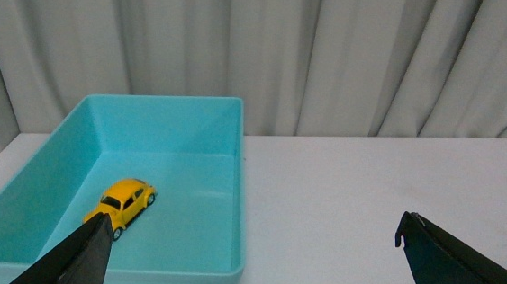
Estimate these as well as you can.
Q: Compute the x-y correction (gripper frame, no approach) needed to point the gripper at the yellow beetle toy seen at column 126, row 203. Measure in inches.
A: Move 4.5 inches to the left and 7.9 inches down.
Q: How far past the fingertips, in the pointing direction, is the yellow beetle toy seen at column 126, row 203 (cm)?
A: Roughly 24.5 centimeters ahead of the tips.
